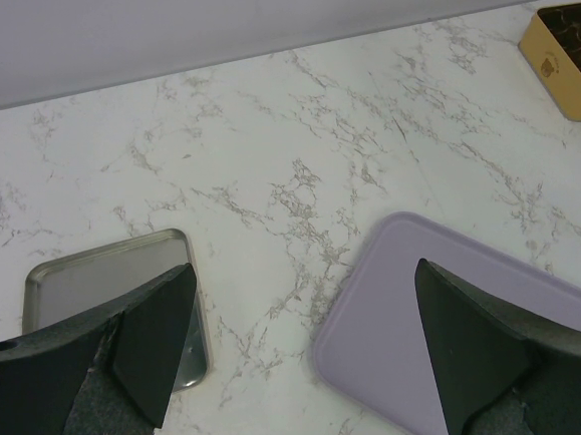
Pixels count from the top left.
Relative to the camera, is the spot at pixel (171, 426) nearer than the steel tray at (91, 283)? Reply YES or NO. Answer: YES
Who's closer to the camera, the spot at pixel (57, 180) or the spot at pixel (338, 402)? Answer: The spot at pixel (338, 402)
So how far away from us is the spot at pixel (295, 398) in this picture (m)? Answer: 0.385 metres
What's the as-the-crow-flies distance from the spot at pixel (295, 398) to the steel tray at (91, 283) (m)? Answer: 0.266 metres
